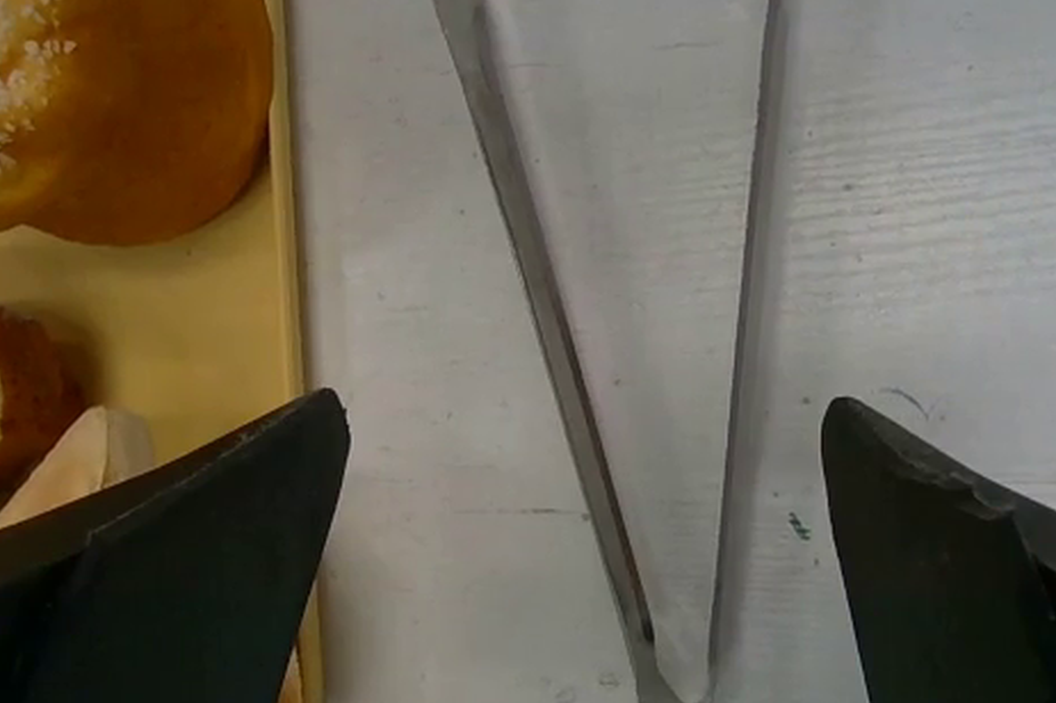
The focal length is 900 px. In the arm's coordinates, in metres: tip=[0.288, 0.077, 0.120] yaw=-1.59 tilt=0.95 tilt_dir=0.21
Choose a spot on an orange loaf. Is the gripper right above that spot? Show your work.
Orange loaf: pixel (83, 42)
Spot straight below the gripper: (715, 388)
Offset right in the image ≈ -0.139 m
Offset up in the image ≈ 0.085 m
Image right, in the arm's axes = (cos(yaw), sin(yaw)) = (cos(-1.59), sin(-1.59)) = (-0.019, -1.000)
Image up, in the arm's axes = (-sin(yaw), cos(yaw)) = (1.000, -0.019)
Move = offset right × image right + offset up × image up = -0.139 × (-0.019, -1.000) + 0.085 × (1.000, -0.019) = (0.088, 0.137) m
New position = tip + move = (0.288, 0.077) + (0.088, 0.137) = (0.376, 0.214) m
Length of the move = √(0.088² + 0.137²) = 0.163 m
Lined up (within 0.02 m)? 0.163 ≥ 0.02, so no
